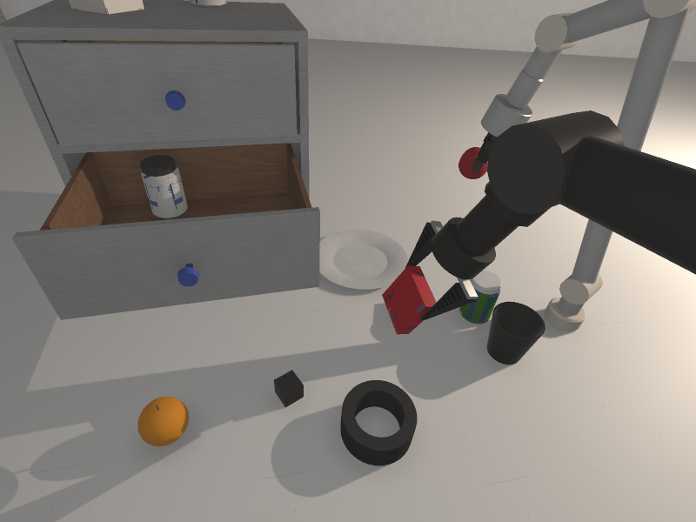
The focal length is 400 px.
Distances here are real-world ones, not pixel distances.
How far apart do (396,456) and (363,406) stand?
9.5 cm

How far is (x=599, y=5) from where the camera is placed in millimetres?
591

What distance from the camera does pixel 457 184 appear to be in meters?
1.282

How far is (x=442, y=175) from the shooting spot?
1.329 meters

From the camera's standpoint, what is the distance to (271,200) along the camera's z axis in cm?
81.1

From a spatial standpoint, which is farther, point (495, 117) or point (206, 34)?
point (495, 117)

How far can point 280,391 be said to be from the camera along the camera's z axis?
0.636 metres

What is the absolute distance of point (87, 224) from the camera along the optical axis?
0.640 metres

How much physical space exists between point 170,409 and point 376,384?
0.309m

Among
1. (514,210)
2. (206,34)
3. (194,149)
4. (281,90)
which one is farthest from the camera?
(194,149)

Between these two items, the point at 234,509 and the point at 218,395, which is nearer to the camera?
the point at 234,509

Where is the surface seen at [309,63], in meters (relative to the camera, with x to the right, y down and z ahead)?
(-0.233, -1.184, 2.375)

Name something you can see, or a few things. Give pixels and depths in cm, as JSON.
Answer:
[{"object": "box", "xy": [408, 299], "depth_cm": 62.6}, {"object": "jar", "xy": [486, 296], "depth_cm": 76.0}, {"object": "cube", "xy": [289, 388], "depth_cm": 63.7}, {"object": "plate", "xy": [361, 258], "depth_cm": 95.4}]

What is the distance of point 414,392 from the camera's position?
2.240 feet

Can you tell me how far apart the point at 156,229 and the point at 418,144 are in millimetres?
1214

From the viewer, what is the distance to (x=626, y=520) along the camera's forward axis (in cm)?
54.6

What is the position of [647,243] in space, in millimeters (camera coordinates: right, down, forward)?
(254, -15, 335)

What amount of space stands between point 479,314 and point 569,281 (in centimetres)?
17.8
